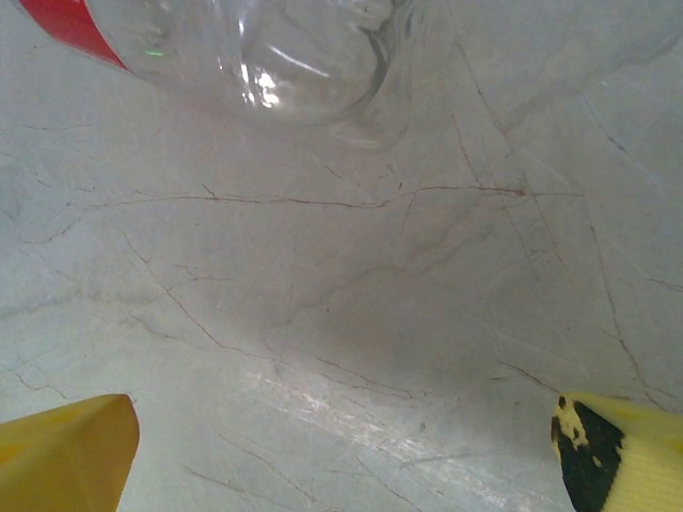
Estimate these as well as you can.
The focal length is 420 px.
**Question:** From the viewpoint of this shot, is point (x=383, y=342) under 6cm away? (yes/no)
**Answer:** no

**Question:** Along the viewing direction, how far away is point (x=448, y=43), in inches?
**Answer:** I'd say 4.4in.

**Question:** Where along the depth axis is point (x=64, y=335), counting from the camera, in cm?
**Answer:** 17.7cm or so.

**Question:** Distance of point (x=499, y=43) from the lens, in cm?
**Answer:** Close to 10.7cm.

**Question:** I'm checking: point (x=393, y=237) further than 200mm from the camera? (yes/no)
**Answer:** no

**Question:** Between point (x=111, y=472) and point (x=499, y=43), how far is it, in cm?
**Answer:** The distance is about 13.4cm.

